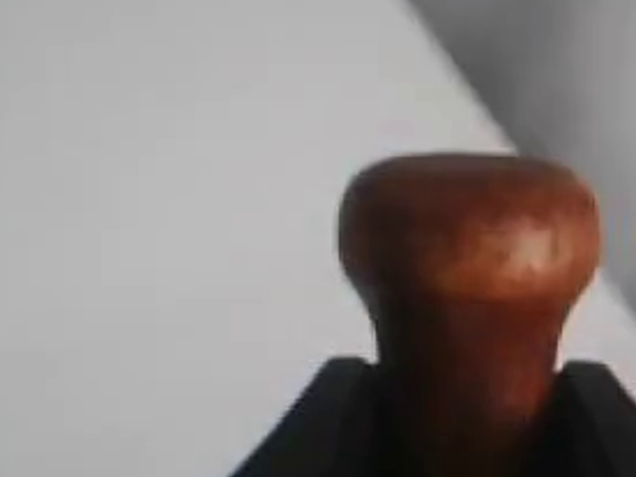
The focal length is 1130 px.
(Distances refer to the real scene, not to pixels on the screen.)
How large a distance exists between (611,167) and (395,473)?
22.88 inches

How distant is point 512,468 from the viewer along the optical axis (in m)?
0.09

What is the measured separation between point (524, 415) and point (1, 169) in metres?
0.41

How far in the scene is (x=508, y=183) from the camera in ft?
0.34

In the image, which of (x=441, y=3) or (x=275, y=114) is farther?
(x=441, y=3)

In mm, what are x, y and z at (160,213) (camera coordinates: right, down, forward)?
(-67, -11, 499)

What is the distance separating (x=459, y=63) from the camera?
72.7 cm

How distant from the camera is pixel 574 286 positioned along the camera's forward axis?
4.11 inches

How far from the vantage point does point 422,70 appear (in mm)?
621

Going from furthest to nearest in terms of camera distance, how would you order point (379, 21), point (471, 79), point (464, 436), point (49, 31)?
point (471, 79), point (379, 21), point (49, 31), point (464, 436)

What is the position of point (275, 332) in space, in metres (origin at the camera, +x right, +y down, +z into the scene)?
(-0.017, 0.039, 0.480)

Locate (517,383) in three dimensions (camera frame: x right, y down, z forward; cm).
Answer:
(1.9, 1.4, 10.6)

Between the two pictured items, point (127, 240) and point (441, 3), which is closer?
point (127, 240)

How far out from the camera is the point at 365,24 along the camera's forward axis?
24.74 inches

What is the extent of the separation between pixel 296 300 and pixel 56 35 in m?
0.17

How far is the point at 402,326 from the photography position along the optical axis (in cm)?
10.7

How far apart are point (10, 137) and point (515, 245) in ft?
1.39

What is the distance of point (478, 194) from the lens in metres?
0.10

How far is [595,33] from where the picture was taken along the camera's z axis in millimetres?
632

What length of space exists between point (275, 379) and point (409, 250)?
0.37 metres

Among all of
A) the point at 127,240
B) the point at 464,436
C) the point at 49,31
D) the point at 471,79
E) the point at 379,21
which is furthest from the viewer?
the point at 471,79

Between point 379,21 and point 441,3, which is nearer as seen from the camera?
point 379,21
